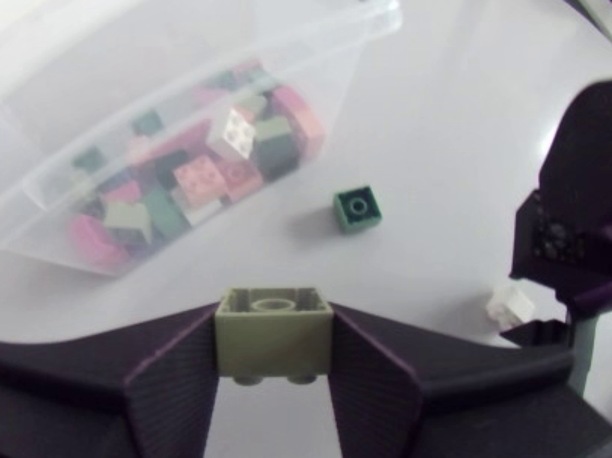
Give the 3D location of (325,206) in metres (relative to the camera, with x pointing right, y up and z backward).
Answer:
(0.017, 0.020, -0.296)

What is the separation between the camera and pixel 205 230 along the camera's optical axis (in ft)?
0.94

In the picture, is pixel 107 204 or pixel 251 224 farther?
pixel 251 224

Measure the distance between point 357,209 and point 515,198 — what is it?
178 millimetres

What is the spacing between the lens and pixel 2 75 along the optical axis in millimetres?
166

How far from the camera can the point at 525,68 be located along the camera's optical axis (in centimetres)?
38.3

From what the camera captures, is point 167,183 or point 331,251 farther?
point 331,251

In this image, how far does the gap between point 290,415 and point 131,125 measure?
0.23 metres

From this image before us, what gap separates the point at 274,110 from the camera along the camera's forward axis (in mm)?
191

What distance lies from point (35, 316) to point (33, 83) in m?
0.22

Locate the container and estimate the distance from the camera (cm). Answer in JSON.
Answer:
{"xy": [33, 117], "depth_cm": 21.5}

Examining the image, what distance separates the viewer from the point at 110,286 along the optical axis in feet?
0.86

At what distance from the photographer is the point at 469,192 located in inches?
12.06

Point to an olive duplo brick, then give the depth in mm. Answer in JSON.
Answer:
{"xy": [274, 332], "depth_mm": 90}

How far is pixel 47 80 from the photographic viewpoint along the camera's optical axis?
0.660 feet

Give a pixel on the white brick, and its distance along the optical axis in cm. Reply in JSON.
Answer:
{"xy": [508, 305], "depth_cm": 23.9}

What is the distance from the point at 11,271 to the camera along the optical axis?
0.853ft

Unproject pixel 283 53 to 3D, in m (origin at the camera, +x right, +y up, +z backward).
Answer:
(-0.009, 0.078, -0.137)

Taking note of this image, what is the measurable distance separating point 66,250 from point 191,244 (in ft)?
0.38

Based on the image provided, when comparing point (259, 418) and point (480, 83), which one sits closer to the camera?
point (259, 418)
